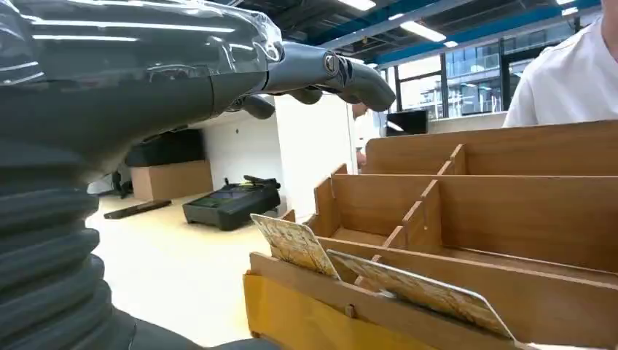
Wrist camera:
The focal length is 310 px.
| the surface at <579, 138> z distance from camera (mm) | 197 |
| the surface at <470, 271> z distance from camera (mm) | 143 |
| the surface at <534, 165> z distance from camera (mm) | 217 |
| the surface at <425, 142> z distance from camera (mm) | 274 |
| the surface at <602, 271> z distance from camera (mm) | 168 |
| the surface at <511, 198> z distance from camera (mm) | 191 |
